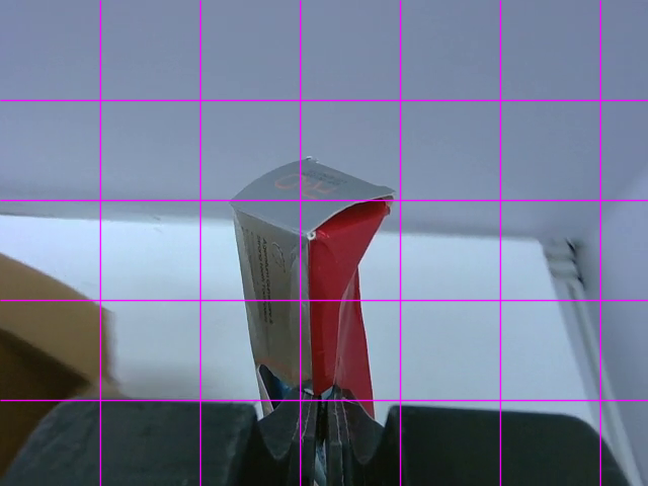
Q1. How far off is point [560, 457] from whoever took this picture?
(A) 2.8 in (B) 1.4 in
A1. (B)

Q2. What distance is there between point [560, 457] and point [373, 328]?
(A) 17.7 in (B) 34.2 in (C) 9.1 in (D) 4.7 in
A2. (A)

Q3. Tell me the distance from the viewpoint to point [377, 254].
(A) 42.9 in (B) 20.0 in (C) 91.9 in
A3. (B)

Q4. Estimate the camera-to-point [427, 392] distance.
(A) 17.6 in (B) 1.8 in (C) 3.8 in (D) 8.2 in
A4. (A)

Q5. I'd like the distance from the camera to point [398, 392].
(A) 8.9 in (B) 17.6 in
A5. (B)

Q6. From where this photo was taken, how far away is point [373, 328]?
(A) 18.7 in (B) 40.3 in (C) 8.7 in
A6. (A)

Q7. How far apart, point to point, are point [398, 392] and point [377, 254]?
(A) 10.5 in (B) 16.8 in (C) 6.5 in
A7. (C)

